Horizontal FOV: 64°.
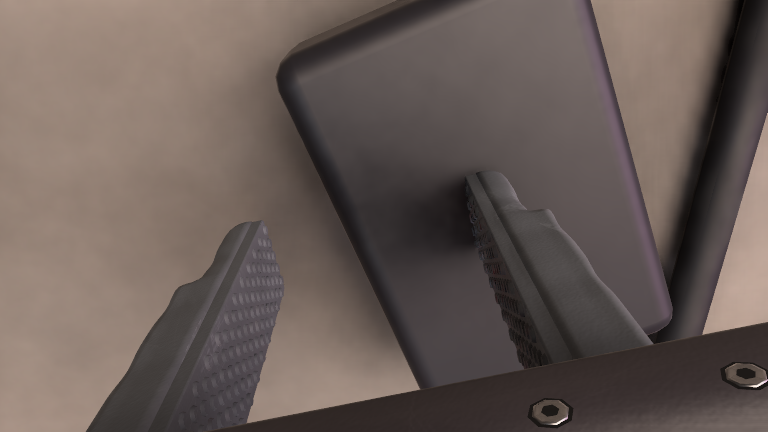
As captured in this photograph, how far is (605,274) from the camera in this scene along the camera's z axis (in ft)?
0.64

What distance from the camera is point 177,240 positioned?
0.23m

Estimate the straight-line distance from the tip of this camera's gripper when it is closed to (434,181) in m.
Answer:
0.03

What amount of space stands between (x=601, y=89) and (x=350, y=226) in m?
0.08

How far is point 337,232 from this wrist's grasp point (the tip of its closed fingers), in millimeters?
49

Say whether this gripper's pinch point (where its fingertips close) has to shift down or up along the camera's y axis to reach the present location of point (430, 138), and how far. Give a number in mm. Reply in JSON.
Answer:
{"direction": "up", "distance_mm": 27}

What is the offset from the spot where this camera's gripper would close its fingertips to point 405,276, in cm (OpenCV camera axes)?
(1.0, 1.3, 0.5)

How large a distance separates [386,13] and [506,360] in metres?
0.12

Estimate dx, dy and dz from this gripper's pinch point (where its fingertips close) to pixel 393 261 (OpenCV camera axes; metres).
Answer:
(0.007, 0.009, 0.003)

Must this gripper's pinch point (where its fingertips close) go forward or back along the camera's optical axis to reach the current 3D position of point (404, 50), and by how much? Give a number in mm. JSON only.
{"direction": "back", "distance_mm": 20}

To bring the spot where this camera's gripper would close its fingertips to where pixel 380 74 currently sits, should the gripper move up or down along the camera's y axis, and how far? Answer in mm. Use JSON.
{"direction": "up", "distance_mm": 44}

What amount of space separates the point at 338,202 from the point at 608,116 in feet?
0.27

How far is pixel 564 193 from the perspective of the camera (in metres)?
0.18

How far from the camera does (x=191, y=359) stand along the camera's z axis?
116 mm

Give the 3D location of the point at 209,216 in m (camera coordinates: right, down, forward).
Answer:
(-0.065, 0.000, 0.228)

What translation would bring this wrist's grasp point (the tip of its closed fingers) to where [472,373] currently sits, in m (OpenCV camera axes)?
(0.033, 0.047, 0.019)

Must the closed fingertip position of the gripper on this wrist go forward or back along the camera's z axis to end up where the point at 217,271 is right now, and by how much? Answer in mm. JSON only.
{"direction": "back", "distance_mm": 35}

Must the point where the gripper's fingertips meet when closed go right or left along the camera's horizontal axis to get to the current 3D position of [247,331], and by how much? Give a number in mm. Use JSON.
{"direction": "left", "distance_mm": 28}

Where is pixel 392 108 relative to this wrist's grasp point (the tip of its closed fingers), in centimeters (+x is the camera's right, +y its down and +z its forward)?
(0.6, -3.5, -1.4)

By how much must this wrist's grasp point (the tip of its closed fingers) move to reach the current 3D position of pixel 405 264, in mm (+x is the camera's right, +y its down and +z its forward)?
(10, 9, 3)
